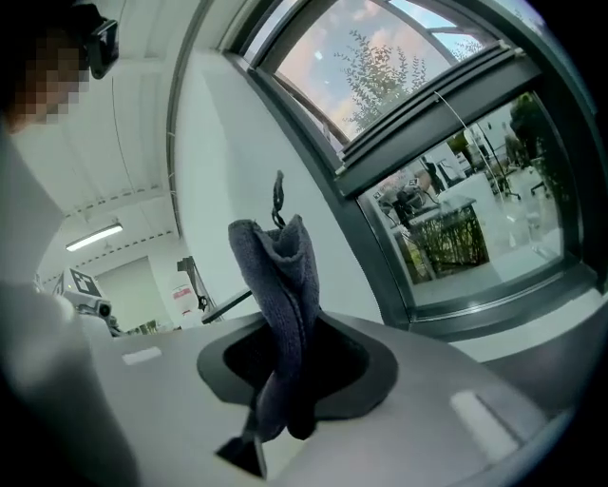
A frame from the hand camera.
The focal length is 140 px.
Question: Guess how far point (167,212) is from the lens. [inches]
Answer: That's 90.8 in.

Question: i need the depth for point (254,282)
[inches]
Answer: Maybe 3.3 in.

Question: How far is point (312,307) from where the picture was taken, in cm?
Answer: Depth: 9.0 cm.

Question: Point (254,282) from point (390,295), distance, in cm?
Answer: 49.2 cm or so.

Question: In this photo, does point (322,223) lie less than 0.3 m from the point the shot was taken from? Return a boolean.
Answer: False

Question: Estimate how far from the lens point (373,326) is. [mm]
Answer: About 73 mm.

